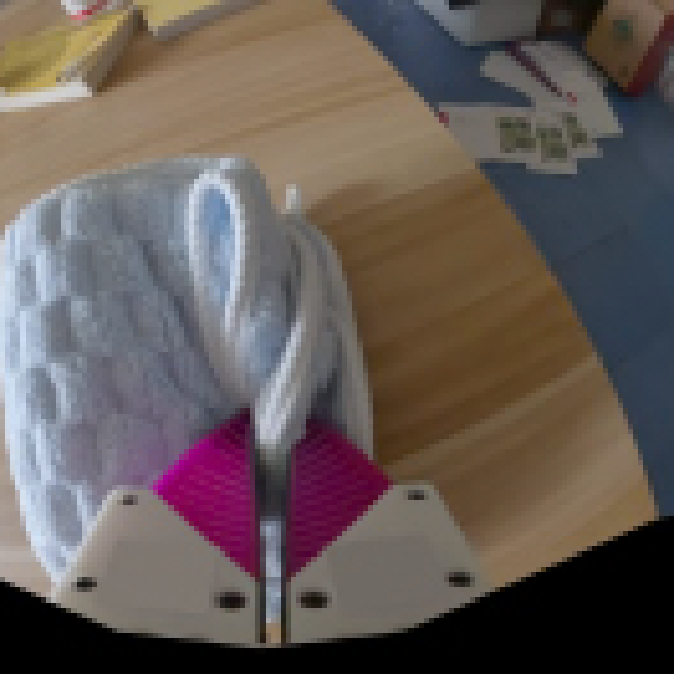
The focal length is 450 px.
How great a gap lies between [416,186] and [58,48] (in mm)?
417

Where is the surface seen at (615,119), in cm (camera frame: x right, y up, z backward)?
(102.1, 66.6, -119.3)

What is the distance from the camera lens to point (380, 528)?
3.85 inches

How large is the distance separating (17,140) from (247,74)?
23.9 centimetres

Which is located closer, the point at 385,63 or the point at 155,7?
the point at 385,63

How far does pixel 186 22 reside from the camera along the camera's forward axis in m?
0.349

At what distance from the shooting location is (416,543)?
92mm

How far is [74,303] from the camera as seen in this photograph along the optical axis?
140 millimetres

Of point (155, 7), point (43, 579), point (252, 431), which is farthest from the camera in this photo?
point (155, 7)

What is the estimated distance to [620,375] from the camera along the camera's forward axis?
939 mm

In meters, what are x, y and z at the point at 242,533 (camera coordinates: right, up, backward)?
(-0.019, -0.046, -0.094)

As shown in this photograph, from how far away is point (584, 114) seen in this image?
120.3 cm

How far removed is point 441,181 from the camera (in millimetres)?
267

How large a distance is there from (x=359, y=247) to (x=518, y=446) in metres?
0.142

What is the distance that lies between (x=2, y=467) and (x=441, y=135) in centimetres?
36.3

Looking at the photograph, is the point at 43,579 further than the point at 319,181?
No

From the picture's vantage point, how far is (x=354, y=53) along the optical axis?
32.1cm

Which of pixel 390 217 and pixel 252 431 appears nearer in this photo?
pixel 252 431

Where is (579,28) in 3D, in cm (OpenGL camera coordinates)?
(116.4, 123.9, -138.8)

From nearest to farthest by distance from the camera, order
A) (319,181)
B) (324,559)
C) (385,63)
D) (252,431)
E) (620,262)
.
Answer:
(324,559)
(252,431)
(319,181)
(385,63)
(620,262)

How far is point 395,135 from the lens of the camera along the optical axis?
0.931ft

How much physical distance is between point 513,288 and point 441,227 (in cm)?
5.6

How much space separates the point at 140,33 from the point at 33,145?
0.592 ft
